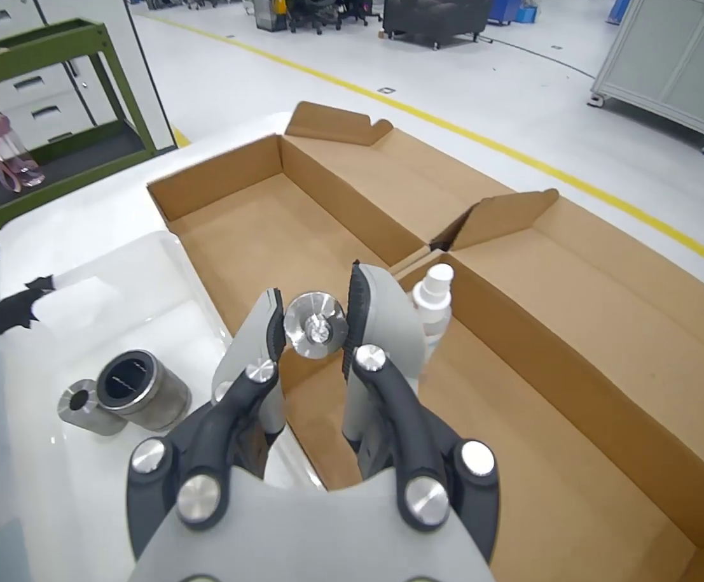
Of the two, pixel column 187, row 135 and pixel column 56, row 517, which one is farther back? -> Pixel column 187, row 135
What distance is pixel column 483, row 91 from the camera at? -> Approx. 238 cm
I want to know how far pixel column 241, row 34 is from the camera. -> Approx. 341 cm
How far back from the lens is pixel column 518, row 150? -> Approx. 181 cm
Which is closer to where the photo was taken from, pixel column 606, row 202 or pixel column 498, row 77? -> Pixel column 606, row 202
